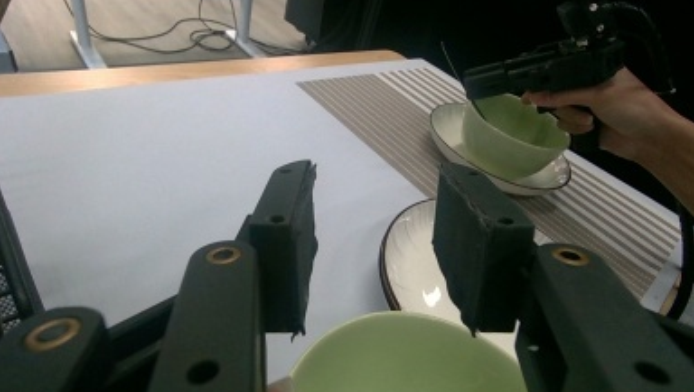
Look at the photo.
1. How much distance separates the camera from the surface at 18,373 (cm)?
5.0 centimetres
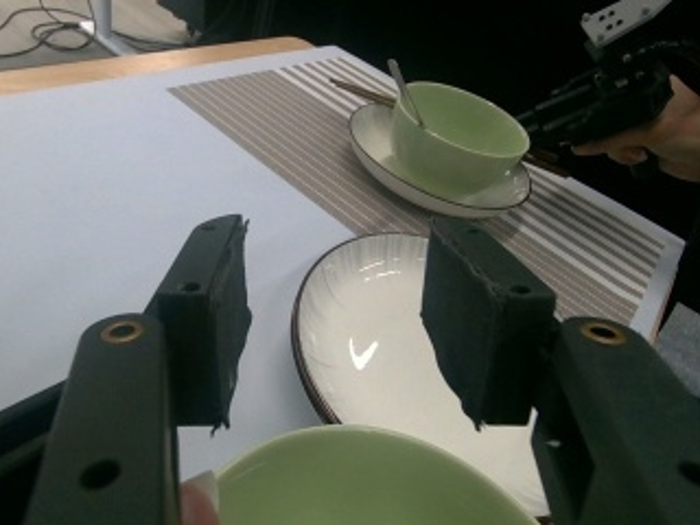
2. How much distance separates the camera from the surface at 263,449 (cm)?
14.0 centimetres
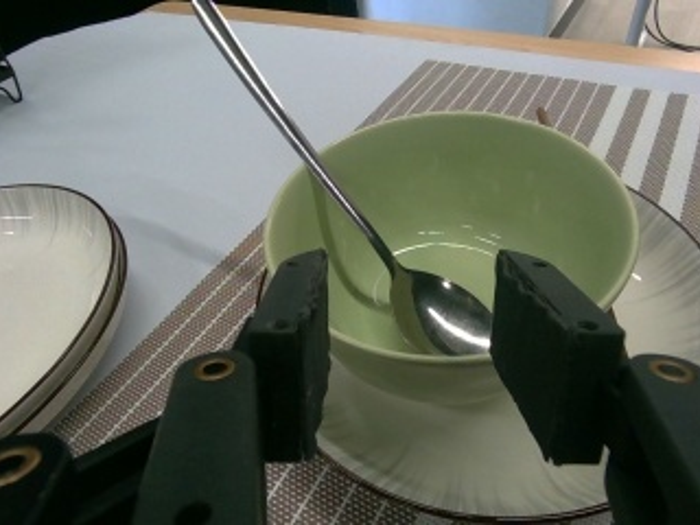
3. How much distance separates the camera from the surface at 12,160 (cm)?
37.9 centimetres
